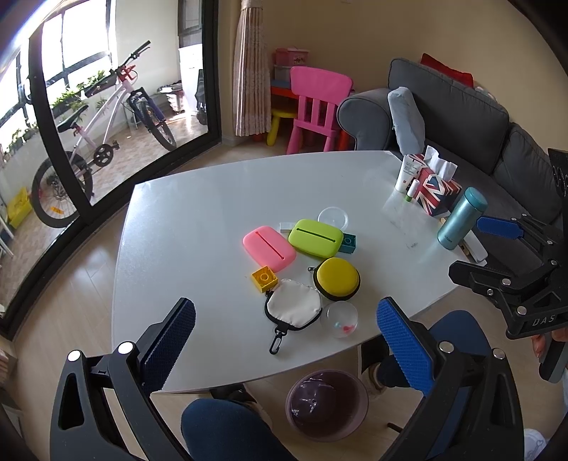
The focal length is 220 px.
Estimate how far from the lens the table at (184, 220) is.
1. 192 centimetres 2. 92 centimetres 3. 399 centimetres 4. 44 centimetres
4.
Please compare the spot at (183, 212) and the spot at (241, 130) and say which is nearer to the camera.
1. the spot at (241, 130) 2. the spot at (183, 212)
2.
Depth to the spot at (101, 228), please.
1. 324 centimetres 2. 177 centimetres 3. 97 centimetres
3.
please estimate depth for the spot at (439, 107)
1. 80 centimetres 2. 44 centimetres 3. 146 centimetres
1.
